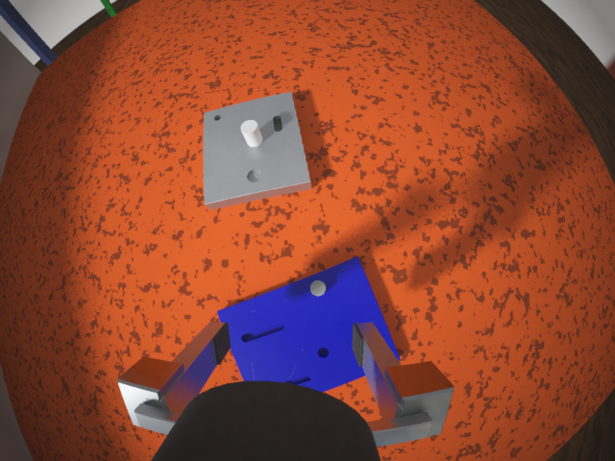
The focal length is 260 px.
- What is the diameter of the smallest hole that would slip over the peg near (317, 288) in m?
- 0.01 m.
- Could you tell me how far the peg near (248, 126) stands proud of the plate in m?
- 0.02 m.
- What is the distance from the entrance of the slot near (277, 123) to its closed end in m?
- 0.01 m.
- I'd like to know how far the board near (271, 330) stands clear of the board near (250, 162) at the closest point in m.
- 0.06 m.
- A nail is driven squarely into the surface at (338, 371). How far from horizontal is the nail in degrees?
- 90 degrees.
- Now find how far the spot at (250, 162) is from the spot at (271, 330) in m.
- 0.13 m.
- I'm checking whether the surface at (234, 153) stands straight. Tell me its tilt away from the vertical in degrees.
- 90 degrees.
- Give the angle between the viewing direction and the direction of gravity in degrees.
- 15 degrees.
